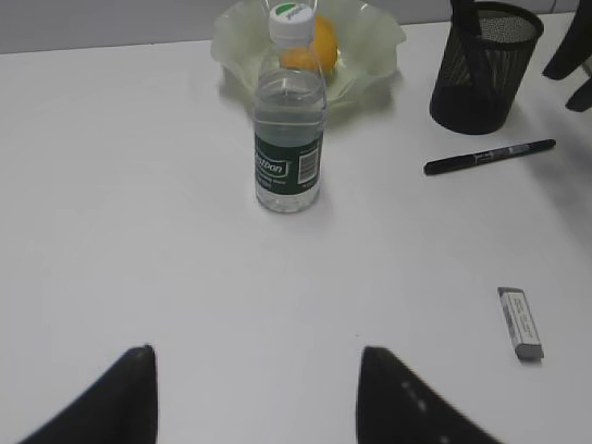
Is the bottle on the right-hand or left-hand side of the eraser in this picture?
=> Left.
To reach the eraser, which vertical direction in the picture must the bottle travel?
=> Down.
